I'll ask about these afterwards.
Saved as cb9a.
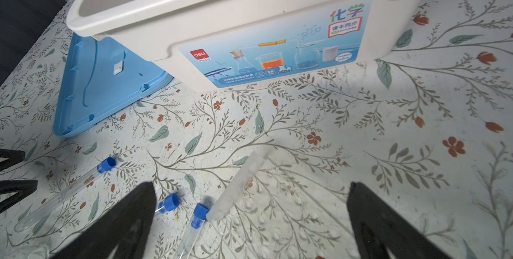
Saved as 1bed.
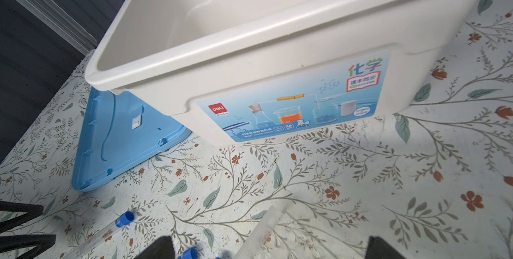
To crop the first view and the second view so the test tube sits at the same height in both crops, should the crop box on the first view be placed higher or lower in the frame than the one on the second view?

higher

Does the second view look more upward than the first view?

yes

